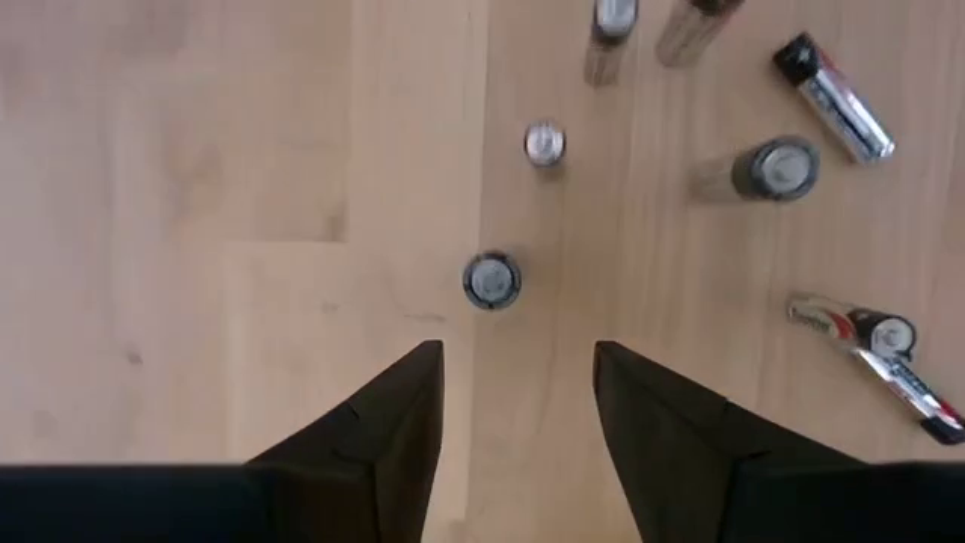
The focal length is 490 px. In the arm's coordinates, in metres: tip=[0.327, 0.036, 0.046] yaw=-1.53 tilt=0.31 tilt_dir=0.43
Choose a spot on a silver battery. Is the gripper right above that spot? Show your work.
Silver battery: at (679, 52)
Going straight down, the gripper lands at: (537, 322)
Offset right in the image ≈ 0.042 m
Offset up in the image ≈ 0.081 m
Image right, in the arm's axes = (cos(yaw), sin(yaw)) = (cos(-1.53), sin(-1.53)) = (0.041, -0.999)
Image up, in the arm's axes = (-sin(yaw), cos(yaw)) = (0.999, 0.041)
Move = offset right × image right + offset up × image up = 0.042 × (0.041, -0.999) + 0.081 × (0.999, 0.041) = (0.083, -0.039) m
New position = tip + move = (0.327, 0.036) + (0.083, -0.039) = (0.410, -0.003) m
Length of the move = √(0.083² + (-0.039)²) = 0.092 m
Lined up (within 0.02 m)? 0.092 ≥ 0.02, so no
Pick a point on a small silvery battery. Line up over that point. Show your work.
Small silvery battery: at (769, 174)
Going straight down, the gripper lands at: (537, 322)
Offset right in the image ≈ 0.053 m
Offset up in the image ≈ 0.041 m
Image right, in the arm's axes = (cos(yaw), sin(yaw)) = (cos(-1.53), sin(-1.53)) = (0.041, -0.999)
Image up, in the arm's axes = (-sin(yaw), cos(yaw)) = (0.999, 0.041)
Move = offset right × image right + offset up × image up = 0.053 × (0.041, -0.999) + 0.041 × (0.999, 0.041) = (0.043, -0.051) m
New position = tip + move = (0.327, 0.036) + (0.043, -0.051) = (0.370, -0.015) m
Length of the move = √(0.043² + (-0.051)²) = 0.067 m
Lined up before moving (within 0.02 m)? 0.067 ≥ 0.02, so no
